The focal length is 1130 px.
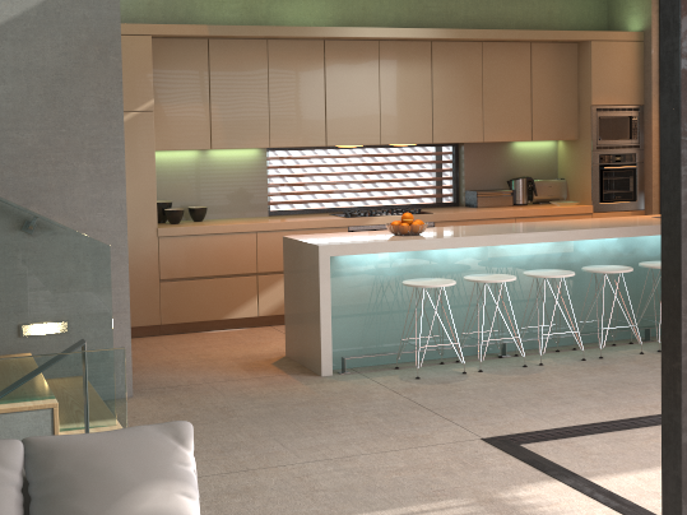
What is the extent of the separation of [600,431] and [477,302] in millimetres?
1846

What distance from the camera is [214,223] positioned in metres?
9.62

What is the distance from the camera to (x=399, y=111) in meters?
10.2

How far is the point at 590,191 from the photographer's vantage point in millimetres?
10784

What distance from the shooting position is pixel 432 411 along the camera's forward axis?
675 cm

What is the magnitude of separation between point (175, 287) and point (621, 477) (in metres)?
4.86

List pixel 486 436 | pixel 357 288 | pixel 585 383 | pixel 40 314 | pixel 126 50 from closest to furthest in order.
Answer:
pixel 40 314 < pixel 486 436 < pixel 585 383 < pixel 357 288 < pixel 126 50

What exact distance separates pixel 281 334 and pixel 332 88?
226 cm

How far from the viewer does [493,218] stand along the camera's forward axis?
1044 cm

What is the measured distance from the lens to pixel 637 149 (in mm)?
10930

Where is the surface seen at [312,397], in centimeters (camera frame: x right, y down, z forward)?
(-19, 88, 717)

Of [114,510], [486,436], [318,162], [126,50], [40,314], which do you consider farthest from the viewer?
[318,162]

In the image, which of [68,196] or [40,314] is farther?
[68,196]

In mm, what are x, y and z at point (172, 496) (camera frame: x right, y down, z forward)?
(-467, 653, 3135)

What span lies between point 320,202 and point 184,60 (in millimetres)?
1967

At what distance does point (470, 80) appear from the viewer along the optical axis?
1044 cm

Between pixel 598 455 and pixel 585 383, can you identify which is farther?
pixel 585 383

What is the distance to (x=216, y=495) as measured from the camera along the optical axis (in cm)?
531

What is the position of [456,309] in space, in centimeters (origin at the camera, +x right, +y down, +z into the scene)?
(83, 37, 825)

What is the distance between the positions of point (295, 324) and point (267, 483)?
2.83 m

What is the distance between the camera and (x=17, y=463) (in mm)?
3061

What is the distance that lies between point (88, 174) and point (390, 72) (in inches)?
152

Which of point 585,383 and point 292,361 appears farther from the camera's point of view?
point 292,361
